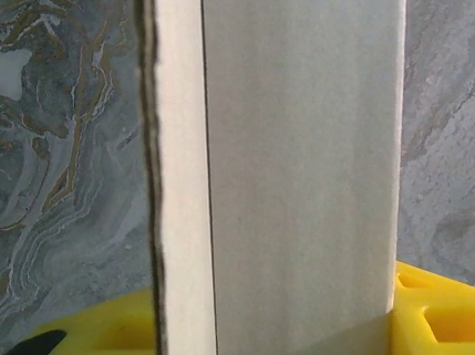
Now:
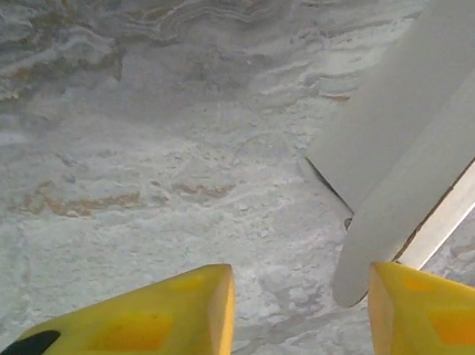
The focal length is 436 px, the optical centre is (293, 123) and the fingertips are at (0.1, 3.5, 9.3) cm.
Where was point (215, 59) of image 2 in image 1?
[95, 273]
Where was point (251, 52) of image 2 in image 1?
[121, 236]
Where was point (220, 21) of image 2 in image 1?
[63, 237]
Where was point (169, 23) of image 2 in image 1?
[21, 283]
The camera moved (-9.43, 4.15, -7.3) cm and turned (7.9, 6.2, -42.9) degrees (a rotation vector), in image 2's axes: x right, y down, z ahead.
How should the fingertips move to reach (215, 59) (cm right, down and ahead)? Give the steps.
Match in image 1: (95, 273)
Lens distortion: small
Without the rotation = (95, 273) rotated by (-7.9, -6.2, 42.9) degrees = (-47, 135)
Parallax in x = -47 − 215 = -262 px
Pixels from centre = -47 − 293 = -340 px
Depth = (focal length × move right − pixels from centre × move ahead) ÷ parallax = (436 × (-9.43) − (-340) × (-7.3)) ÷ (-262) = (-4111.48 − 2482) ÷ (-262) = -6593.48 ÷ (-262) = 25.2 cm
Right of the camera = (x − centre x) × depth ÷ focal length = (215 − 293) × 25.2 ÷ 436 = -4.5 cm
Down from the camera = (y − centre y) × depth ÷ focal length = (59 − 123) × 25.2 ÷ 436 = -3.7 cm
From the fingertips = (right, down, depth) − fingertips = (-4.5, -3.7, 25.2) − (0.1, 3.5, 9.3) = (-4.6, -7.2, 15.9) cm
Would closing now pinch that exact spot? no
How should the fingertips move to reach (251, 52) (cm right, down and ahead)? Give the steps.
Match in image 1: (121, 236)
Lens distortion: small
Without the rotation = (121, 236) rotated by (-7.9, -6.2, 42.9) degrees = (6, 125)
Parallax in x = 6 − 251 = -245 px
Pixels from centre = 6 − 293 = -287 px
Depth = (focal length × move right − pixels from centre × move ahead) ÷ parallax = (436 × (-9.43) − (-287) × (-7.3)) ÷ (-245) = (-4111.48 − 2095.1) ÷ (-245) = -6206.58 ÷ (-245) = 25.3 cm
Right of the camera = (x − centre x) × depth ÷ focal length = (251 − 293) × 25.3 ÷ 436 = -2.4 cm
Down from the camera = (y − centre y) × depth ÷ focal length = (52 − 123) × 25.3 ÷ 436 = -4.1 cm
From the fingertips = (right, down, depth) − fingertips = (-2.4, -4.1, 25.3) − (0.1, 3.5, 9.3) = (-2.5, -7.6, 16.0) cm
Would closing now pinch that exact spot? no
